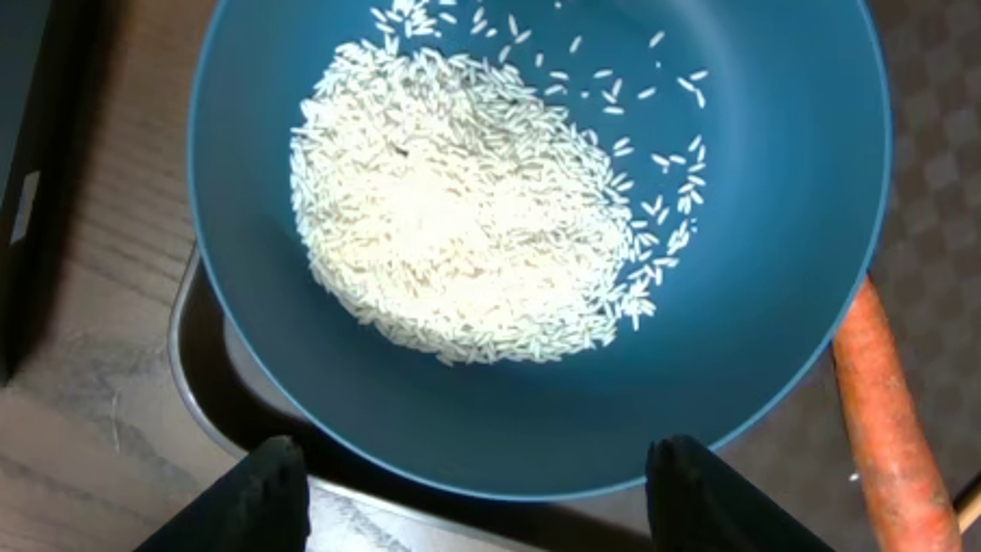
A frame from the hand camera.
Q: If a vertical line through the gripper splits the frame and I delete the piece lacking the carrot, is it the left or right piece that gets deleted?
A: Left
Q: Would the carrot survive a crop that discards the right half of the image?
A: No
